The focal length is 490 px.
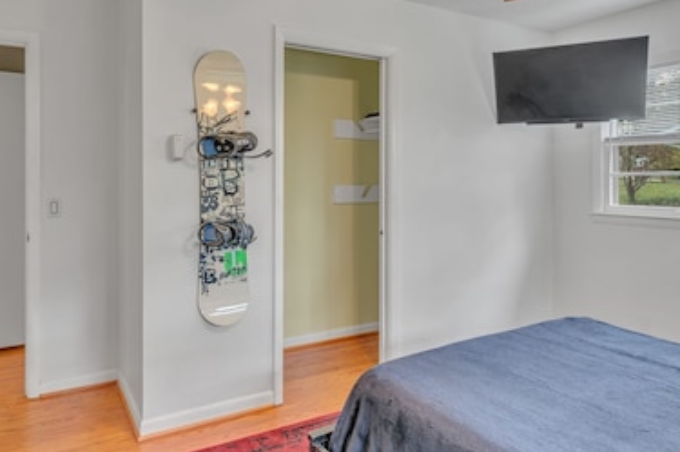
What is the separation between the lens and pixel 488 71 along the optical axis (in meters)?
3.57

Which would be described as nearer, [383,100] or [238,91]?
[238,91]

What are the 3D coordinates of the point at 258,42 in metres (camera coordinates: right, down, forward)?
(-0.45, -1.01, 2.58)

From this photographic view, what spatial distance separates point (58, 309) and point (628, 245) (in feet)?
12.3

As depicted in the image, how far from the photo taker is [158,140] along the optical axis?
2.35m

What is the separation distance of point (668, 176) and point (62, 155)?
392cm

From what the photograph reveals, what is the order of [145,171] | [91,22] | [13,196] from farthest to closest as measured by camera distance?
[13,196]
[91,22]
[145,171]

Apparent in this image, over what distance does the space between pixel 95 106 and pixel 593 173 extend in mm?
3515

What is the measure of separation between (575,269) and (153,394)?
312cm

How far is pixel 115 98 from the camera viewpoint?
9.67ft

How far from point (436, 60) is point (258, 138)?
4.79ft

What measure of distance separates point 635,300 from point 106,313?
3.53 metres

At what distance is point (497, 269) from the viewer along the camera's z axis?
3.73 meters

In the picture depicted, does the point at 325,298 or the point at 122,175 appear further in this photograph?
the point at 325,298

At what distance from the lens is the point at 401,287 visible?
3.27m

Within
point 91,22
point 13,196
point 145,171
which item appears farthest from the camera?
point 13,196

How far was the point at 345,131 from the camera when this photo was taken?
12.9ft

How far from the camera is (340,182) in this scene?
3.96 meters

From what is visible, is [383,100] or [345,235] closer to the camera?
[383,100]

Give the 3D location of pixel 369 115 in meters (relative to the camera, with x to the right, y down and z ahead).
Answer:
(0.23, -0.92, 3.95)

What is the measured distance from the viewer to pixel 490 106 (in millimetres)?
3603

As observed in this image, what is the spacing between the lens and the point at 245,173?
261 cm

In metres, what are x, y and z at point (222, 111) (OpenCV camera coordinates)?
(-0.62, -0.60, 2.47)
